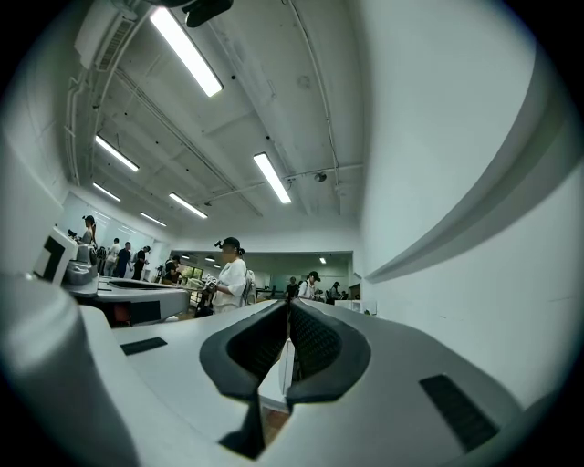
From the viewpoint of this photo, point (359, 206) is 9.0 ft away.
The distance from the camera to point (310, 214) is 12.4 ft.
The camera is separated from point (336, 262) by 16.7 ft.
Measured from the camera, point (250, 223) is 14.4 ft away.
Between point (387, 306) and point (183, 140), the one lying at greater depth is point (183, 140).
The direct distance between point (359, 206) and point (183, 140) works out to 12.4 ft.
The depth of point (377, 311) is 6.5 ft.
The distance separating point (387, 306) and point (250, 223) is roughly 13.5 ft.
